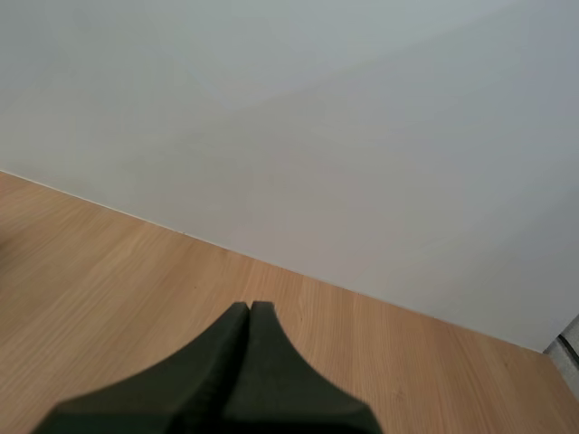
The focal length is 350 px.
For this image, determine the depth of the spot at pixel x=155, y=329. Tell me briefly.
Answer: The spot at pixel x=155, y=329 is at a depth of 395 mm.
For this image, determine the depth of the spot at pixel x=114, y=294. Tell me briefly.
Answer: The spot at pixel x=114, y=294 is at a depth of 420 mm.
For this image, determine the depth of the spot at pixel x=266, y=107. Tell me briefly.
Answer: The spot at pixel x=266, y=107 is at a depth of 447 mm.
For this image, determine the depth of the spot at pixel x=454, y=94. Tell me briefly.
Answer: The spot at pixel x=454, y=94 is at a depth of 408 mm.
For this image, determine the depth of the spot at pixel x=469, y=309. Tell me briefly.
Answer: The spot at pixel x=469, y=309 is at a depth of 546 mm.
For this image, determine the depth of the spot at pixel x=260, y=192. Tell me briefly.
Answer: The spot at pixel x=260, y=192 is at a depth of 506 mm.
